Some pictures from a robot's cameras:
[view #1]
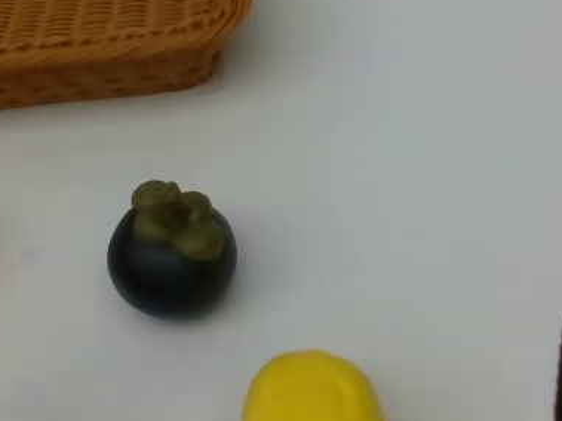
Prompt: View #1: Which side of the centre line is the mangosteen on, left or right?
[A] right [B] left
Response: B

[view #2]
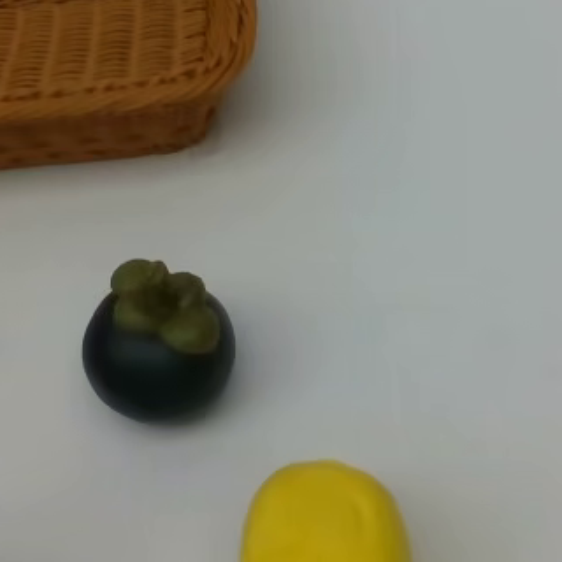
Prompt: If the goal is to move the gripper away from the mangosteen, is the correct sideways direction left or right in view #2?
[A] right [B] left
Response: A

